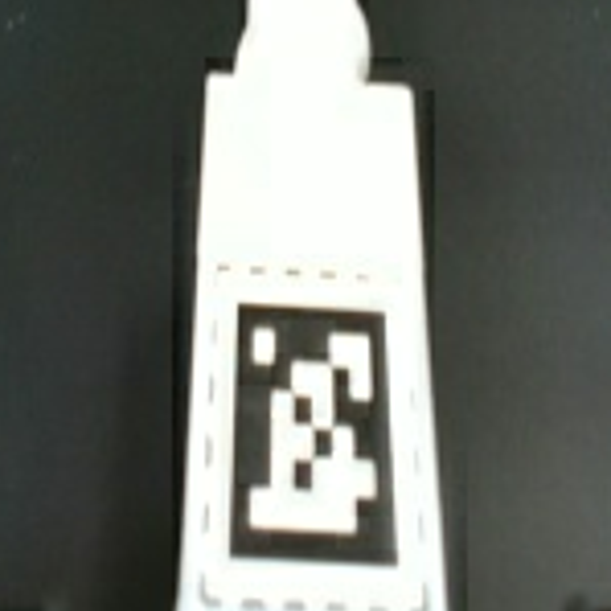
Q1. Is the spot at pixel (506,219) farther from the camera than the spot at pixel (276,84)? Reply YES or NO.
A1. YES

Q2. Looking at this photo, what's the depth of the spot at pixel (371,79)? Tell me briefly.
A2. Depth: 14.0 centimetres.

Q3. Compute the depth of the spot at pixel (375,297) in camera coordinates. Tell me briefly.
A3. Approximately 8.7 centimetres.

Q4. How far into the scene is the spot at pixel (305,391), counting from the camera? Tell me briefly.
A4. Around 8.2 centimetres.

Q5. Camera-to-spot at pixel (608,543) range? Tell me briefly.
A5. Maybe 11.2 centimetres.

Q6. what depth is the spot at pixel (260,608) at
Tell me briefly.
A6. 7.3 centimetres or so.

